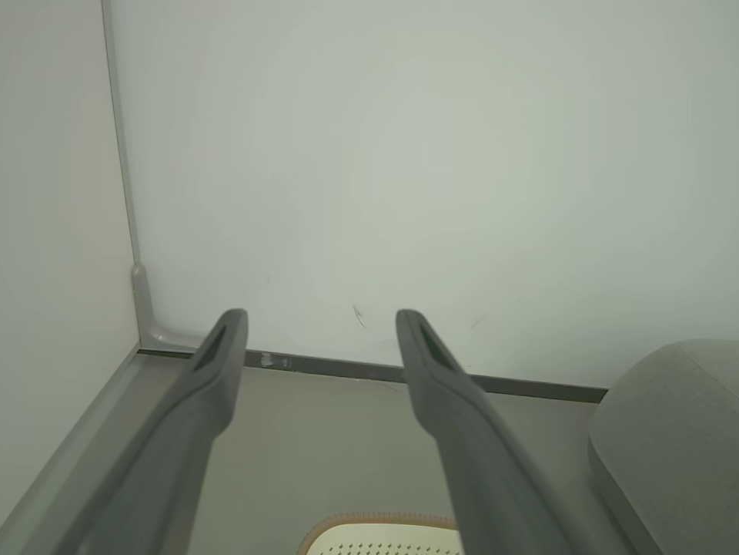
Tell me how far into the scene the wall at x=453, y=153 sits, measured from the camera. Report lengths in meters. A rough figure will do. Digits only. 0.73
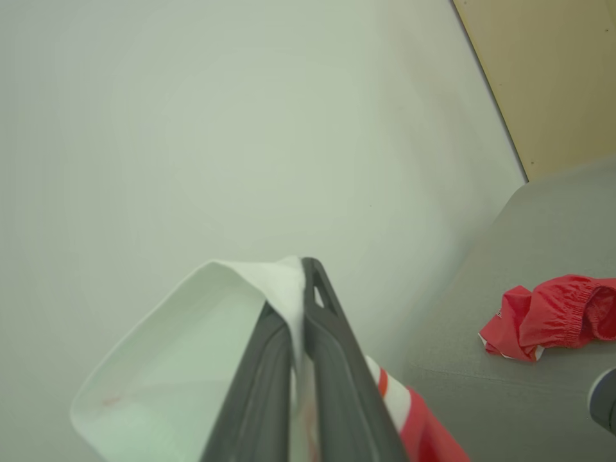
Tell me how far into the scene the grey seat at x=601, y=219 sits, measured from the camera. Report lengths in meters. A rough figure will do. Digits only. 0.77
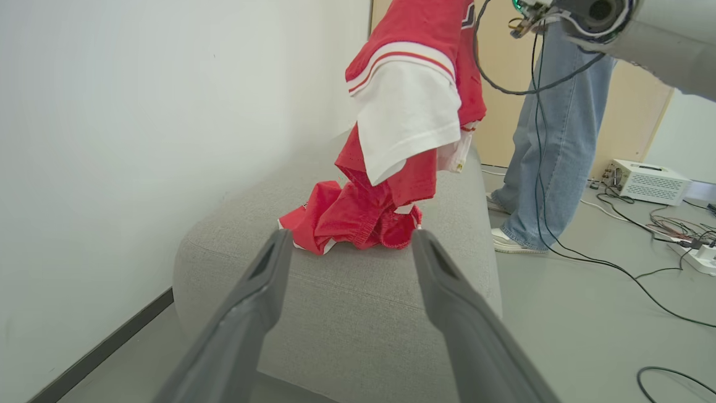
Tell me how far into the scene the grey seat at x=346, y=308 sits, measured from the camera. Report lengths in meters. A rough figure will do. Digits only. 0.45
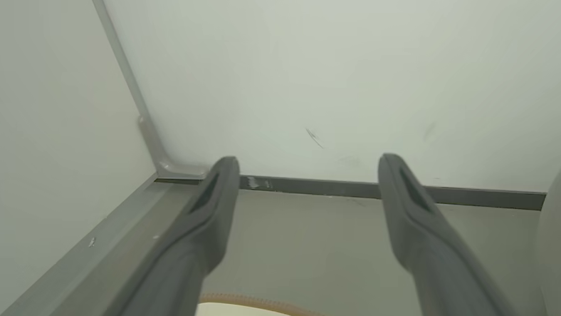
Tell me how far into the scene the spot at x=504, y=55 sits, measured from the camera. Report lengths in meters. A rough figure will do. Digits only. 0.63
